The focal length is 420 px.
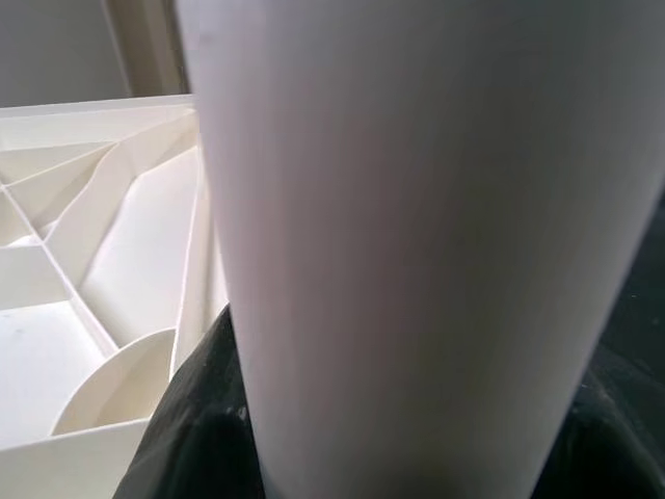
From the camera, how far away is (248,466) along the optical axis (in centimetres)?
6.1

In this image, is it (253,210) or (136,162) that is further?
(136,162)

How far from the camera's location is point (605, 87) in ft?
0.14

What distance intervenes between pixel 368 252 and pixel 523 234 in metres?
0.02

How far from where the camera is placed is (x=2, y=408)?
0.14m

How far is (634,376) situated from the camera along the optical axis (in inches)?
2.47

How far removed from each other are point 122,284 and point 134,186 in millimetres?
126

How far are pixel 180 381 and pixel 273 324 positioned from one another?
0.02 m

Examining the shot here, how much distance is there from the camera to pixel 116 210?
26.8 centimetres

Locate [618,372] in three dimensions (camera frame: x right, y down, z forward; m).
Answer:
(0.043, 0.019, 0.063)

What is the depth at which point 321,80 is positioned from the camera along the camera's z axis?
0.04m

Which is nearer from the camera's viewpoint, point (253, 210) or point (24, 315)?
point (253, 210)

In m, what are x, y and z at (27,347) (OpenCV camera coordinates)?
(-0.120, 0.041, 0.165)

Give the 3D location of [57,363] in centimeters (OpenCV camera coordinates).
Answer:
(-10.5, 4.5, 16.0)

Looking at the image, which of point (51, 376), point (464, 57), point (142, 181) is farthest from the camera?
point (142, 181)

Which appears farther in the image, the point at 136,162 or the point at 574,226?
the point at 136,162

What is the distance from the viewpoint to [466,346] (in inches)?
2.11

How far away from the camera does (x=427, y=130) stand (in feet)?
0.14

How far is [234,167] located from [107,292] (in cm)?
17.6

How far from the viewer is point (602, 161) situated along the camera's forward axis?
0.05 m

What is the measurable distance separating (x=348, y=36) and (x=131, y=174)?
12.70 inches

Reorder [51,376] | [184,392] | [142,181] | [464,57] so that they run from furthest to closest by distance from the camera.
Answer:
[142,181]
[51,376]
[184,392]
[464,57]

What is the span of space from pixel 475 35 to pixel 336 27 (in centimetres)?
1.3
